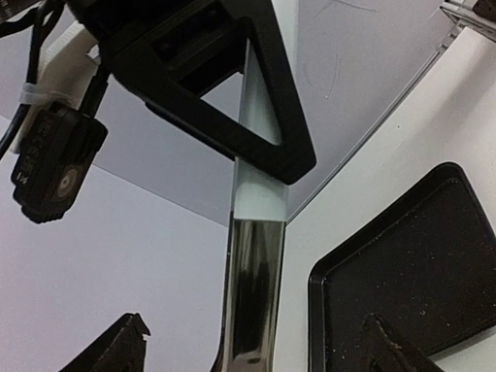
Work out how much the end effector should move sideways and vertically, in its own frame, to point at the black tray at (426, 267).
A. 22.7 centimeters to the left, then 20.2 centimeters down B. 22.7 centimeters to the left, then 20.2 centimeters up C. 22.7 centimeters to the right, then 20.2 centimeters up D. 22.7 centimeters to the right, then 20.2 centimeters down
D
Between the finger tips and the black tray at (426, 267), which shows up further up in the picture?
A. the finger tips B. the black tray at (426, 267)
B
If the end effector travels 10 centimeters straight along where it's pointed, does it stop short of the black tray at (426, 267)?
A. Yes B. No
A
